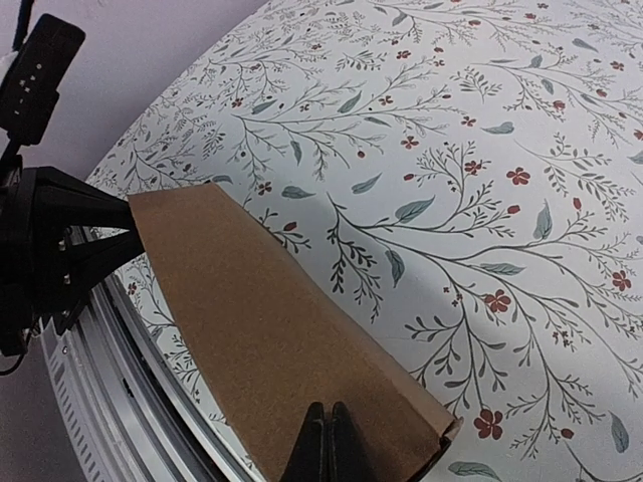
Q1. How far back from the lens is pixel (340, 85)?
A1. 33.8 cm.

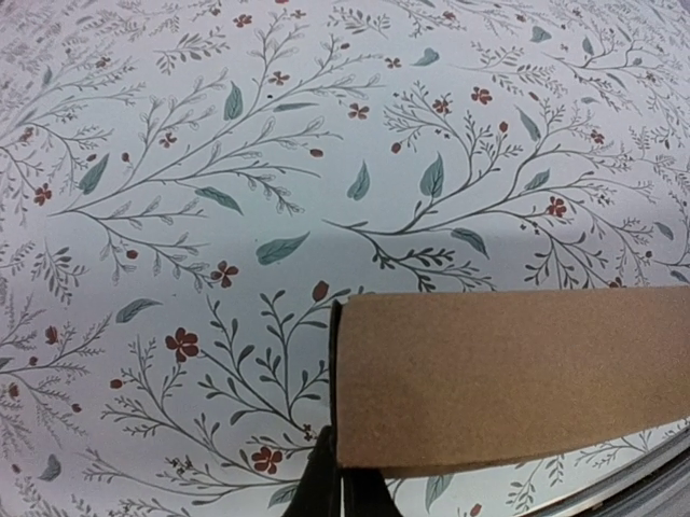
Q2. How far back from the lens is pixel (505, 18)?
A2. 26.7 cm.

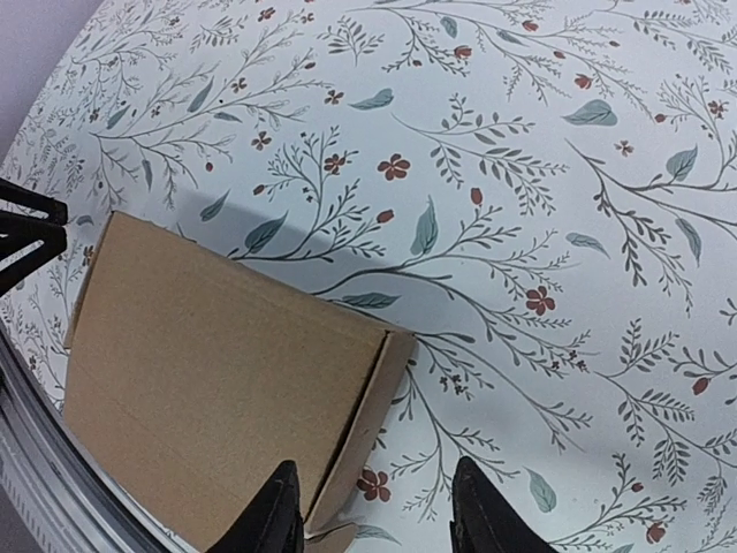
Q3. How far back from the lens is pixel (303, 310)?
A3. 15.0 cm.

